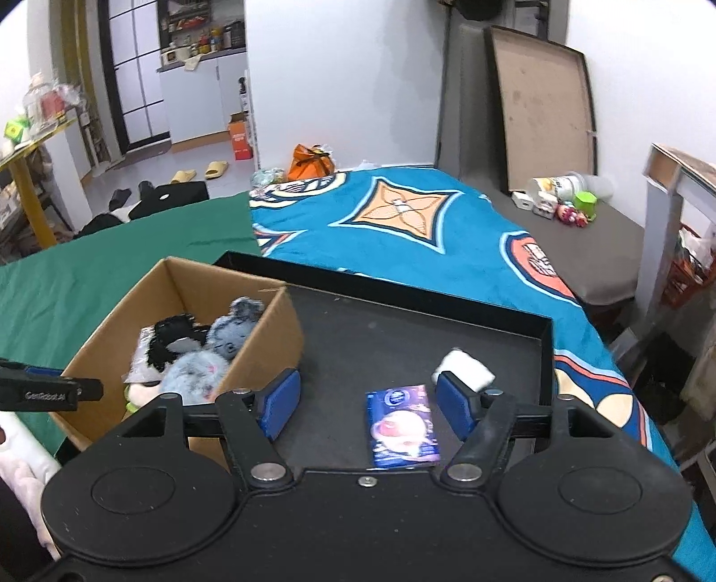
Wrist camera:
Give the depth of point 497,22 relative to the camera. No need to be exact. approx. 0.85 m
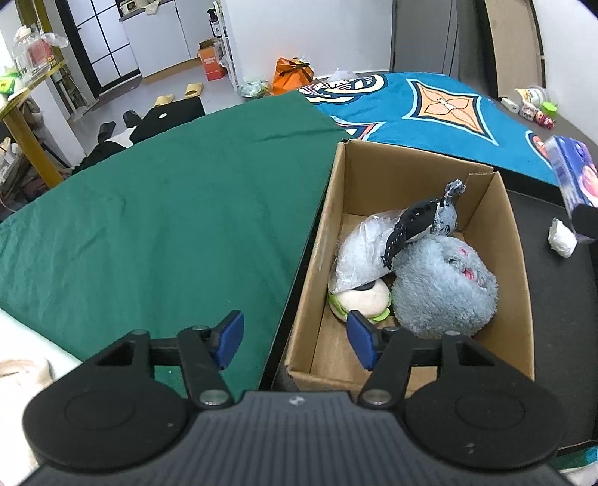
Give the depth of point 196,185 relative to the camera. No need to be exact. approx. 0.38 m
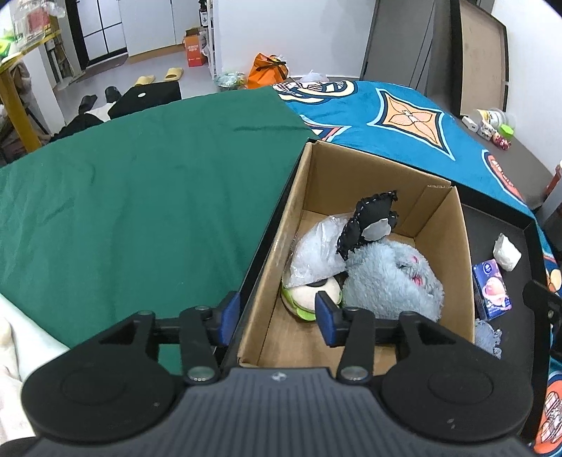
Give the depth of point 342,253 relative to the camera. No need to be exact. approx. 0.21 m
